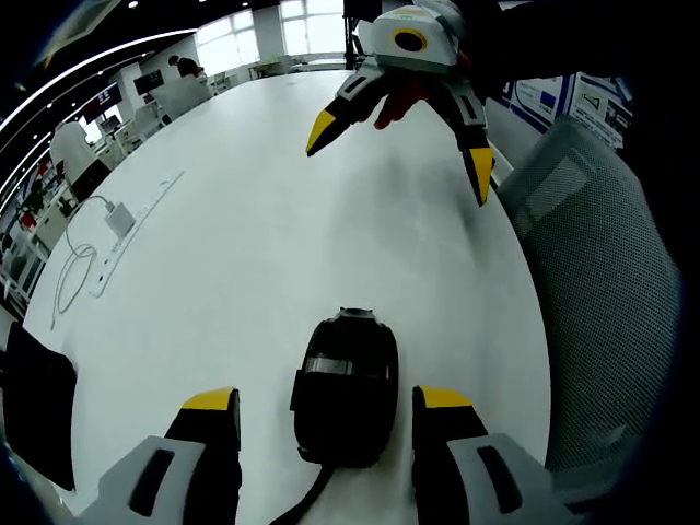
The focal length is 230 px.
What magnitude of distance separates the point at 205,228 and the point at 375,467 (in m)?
0.313

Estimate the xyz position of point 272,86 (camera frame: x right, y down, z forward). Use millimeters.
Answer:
(-309, -941, 837)

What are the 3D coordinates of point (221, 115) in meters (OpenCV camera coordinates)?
(-0.403, -0.573, 0.606)

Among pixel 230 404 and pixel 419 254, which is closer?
pixel 230 404

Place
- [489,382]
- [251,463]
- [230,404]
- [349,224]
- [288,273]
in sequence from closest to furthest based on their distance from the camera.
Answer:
[230,404]
[251,463]
[489,382]
[288,273]
[349,224]

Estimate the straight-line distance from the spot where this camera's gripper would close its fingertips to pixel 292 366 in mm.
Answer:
66

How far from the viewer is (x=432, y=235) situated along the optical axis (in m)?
0.235

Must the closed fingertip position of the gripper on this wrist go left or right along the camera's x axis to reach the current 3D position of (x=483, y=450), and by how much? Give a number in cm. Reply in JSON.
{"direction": "right", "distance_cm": 4.4}

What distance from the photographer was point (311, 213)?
0.261 m

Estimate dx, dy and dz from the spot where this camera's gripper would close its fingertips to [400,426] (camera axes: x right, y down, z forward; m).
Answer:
(0.044, 0.051, 0.025)

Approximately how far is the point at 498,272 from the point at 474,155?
12.8 centimetres

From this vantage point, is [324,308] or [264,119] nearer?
[324,308]

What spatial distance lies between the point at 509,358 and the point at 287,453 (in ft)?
0.661

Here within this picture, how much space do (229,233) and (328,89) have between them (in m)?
0.802

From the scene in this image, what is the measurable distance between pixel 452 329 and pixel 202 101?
178.1cm

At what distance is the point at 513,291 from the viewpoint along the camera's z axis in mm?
192

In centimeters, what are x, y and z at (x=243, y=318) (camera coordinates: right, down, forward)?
(-8.1, 3.7, 19.3)

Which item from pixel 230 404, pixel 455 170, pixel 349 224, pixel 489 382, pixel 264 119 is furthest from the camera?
pixel 264 119

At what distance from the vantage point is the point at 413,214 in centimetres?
25.3

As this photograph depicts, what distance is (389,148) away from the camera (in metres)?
0.352

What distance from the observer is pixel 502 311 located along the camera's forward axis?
18.2 centimetres

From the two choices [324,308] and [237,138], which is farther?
[237,138]

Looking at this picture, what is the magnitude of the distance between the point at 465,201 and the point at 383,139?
0.676 feet

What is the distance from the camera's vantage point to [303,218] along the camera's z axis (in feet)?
0.843

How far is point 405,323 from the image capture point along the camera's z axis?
0.185m

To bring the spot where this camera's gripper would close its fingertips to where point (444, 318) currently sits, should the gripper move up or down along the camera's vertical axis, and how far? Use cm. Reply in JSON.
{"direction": "up", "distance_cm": 2.2}

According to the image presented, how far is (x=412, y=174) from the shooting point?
0.302 metres
